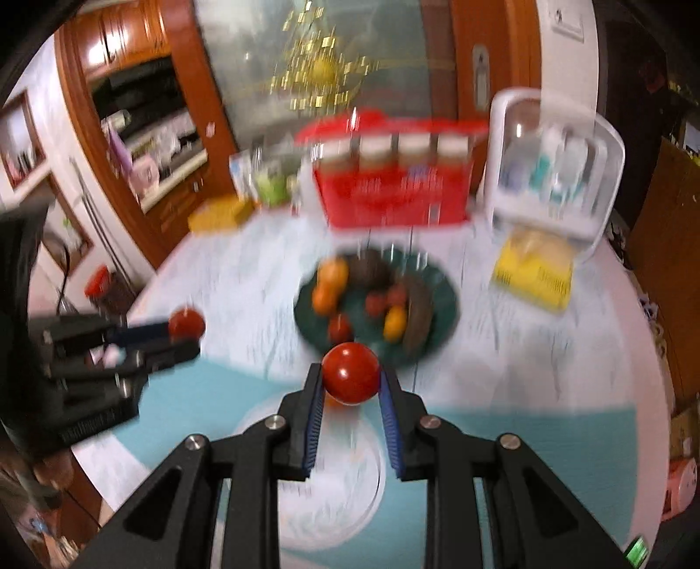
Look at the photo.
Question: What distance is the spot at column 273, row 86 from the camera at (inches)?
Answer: 19.3 inches

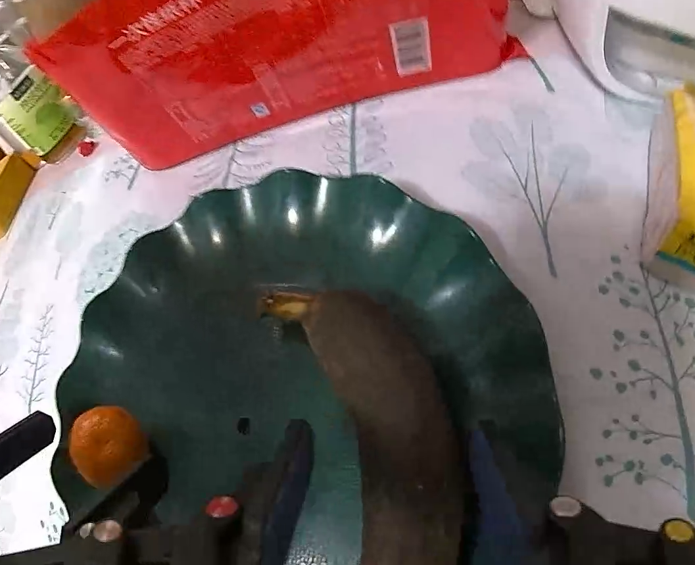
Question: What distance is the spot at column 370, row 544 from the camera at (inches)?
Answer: 4.1 inches

